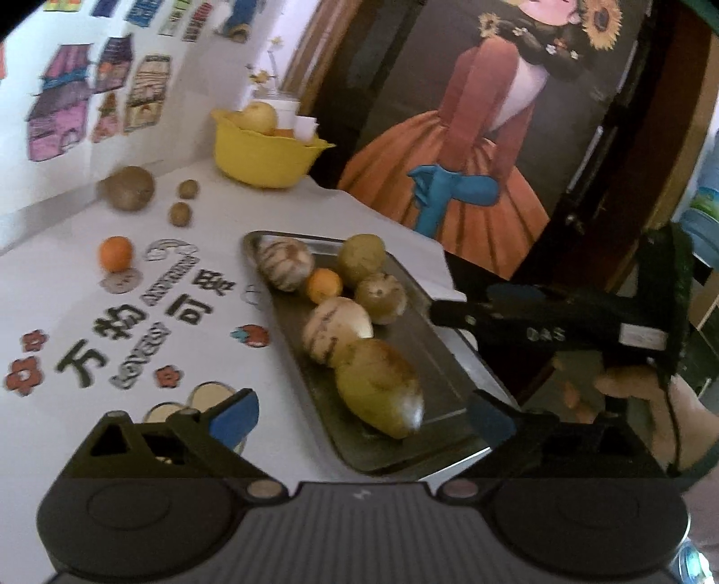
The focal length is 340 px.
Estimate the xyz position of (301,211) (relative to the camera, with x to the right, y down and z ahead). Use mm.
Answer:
(-92, -154, 493)

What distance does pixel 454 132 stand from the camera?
751 millimetres

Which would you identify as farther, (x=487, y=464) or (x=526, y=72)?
(x=526, y=72)

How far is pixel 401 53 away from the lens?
2.106ft

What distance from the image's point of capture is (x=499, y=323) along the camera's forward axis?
188 mm

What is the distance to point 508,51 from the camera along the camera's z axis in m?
0.603

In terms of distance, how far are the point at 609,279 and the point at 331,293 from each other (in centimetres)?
78.1

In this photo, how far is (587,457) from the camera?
60 mm

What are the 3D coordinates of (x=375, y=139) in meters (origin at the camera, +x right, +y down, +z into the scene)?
(0.035, -0.445, 0.778)

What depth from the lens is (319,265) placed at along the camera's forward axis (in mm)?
377

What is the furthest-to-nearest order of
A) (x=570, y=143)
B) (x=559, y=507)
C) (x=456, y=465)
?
(x=570, y=143) → (x=456, y=465) → (x=559, y=507)

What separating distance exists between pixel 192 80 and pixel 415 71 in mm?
564

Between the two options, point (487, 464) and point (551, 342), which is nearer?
point (487, 464)

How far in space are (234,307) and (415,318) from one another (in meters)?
0.194

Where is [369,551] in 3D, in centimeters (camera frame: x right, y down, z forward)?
(0.1, 3.7, 4.2)

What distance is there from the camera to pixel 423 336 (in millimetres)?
344

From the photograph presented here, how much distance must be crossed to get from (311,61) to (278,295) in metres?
0.502

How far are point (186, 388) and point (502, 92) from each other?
0.920 meters

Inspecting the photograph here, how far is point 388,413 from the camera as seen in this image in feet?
0.667

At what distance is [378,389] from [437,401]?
0.093m

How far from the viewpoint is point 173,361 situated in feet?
0.644

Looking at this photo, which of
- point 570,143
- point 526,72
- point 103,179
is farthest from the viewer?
point 570,143

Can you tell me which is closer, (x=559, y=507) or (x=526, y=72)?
(x=559, y=507)
